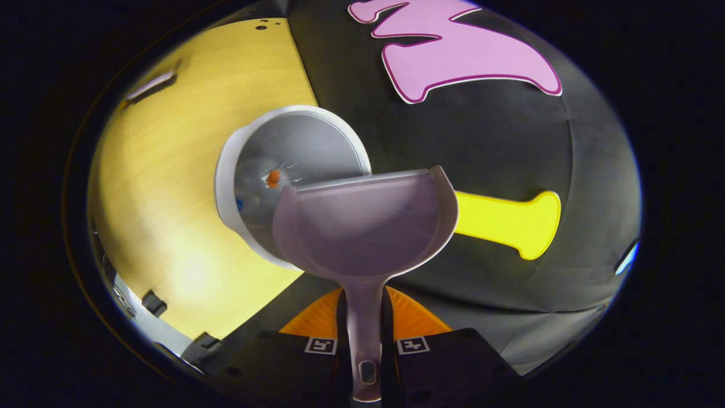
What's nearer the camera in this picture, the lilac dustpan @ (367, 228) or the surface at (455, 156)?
the lilac dustpan @ (367, 228)
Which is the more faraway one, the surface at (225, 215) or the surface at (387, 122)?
the surface at (387, 122)
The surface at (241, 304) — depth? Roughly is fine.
roughly 32 centimetres
